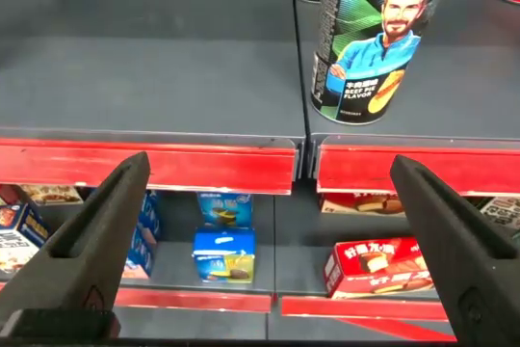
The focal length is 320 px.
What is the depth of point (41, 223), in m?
0.54
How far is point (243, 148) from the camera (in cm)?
25.4
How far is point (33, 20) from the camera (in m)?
0.35
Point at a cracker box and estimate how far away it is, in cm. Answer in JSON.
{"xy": [374, 266], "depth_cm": 49.0}
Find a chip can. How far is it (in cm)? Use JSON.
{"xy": [370, 28], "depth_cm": 20.2}
